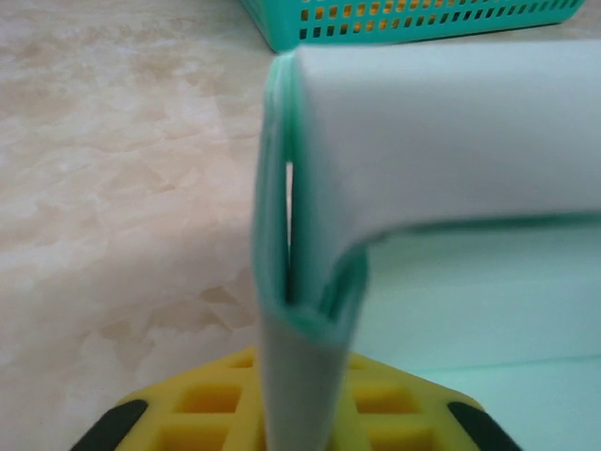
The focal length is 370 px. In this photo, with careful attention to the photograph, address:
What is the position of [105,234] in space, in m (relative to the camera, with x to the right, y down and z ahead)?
(-0.083, 0.003, 0.162)

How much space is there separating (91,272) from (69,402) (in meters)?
0.05

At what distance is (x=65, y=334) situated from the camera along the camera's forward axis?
5.11 inches

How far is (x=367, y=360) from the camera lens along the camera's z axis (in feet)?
0.26

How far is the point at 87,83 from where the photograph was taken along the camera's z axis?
10.14 inches

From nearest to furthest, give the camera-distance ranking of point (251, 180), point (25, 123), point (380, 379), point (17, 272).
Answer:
point (380, 379) < point (17, 272) < point (251, 180) < point (25, 123)

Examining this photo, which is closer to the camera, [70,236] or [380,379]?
[380,379]

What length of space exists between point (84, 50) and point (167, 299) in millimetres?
263

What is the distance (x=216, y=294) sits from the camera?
0.14 meters

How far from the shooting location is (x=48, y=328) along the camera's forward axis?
0.13 m

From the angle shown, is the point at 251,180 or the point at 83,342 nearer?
the point at 83,342

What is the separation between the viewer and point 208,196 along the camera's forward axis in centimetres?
17.8

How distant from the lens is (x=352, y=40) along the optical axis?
0.923 feet

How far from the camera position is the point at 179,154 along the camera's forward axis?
0.20 meters

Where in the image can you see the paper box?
[300, 282]

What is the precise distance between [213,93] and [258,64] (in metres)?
0.05

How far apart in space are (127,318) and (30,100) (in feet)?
0.64

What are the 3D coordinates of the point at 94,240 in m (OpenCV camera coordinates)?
(-0.087, 0.005, 0.159)
